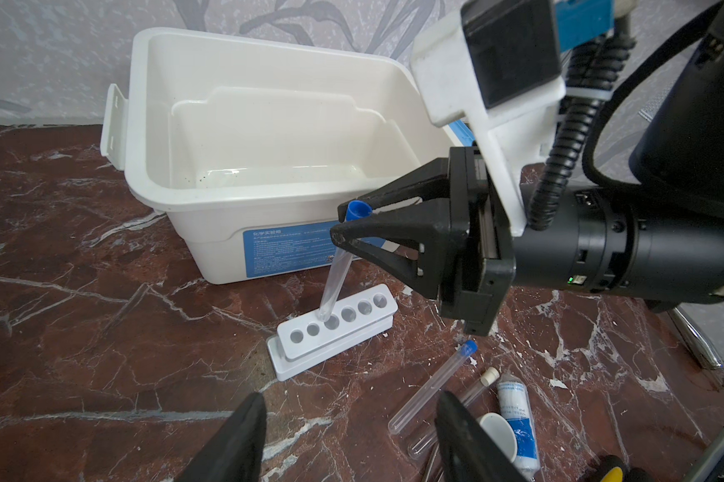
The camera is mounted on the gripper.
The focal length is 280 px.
In image coordinates, the rack seen at (334, 331) lies on the following side of the gripper: left.
To avoid the capped tube seen at (334, 268), the gripper should sidestep right.
